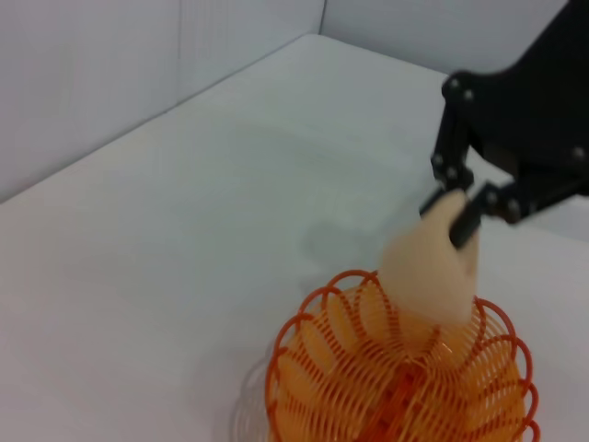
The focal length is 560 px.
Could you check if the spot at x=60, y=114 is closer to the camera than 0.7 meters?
Yes.
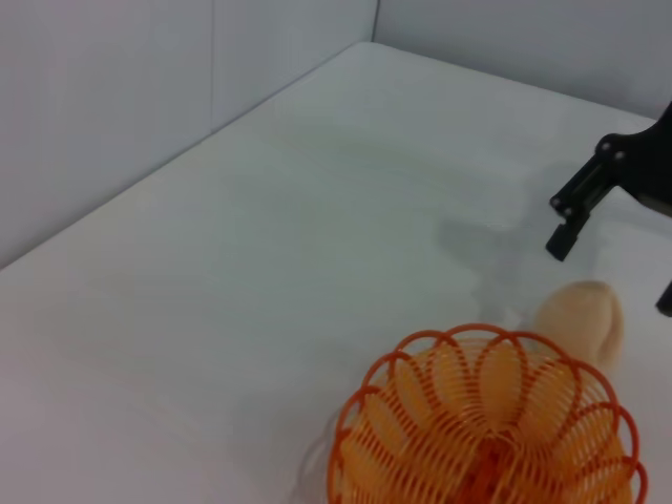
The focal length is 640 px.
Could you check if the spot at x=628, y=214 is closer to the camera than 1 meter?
Yes.
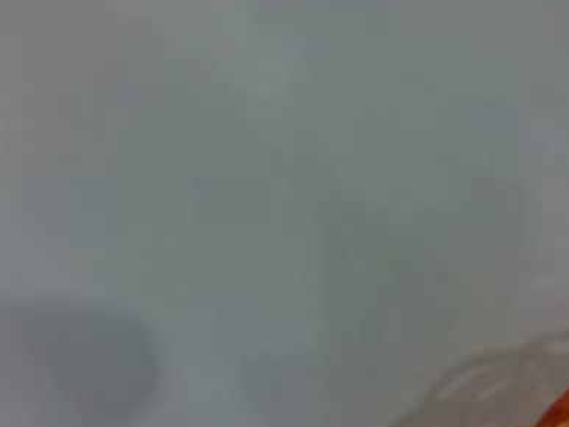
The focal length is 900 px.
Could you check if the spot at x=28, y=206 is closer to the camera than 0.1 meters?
No.
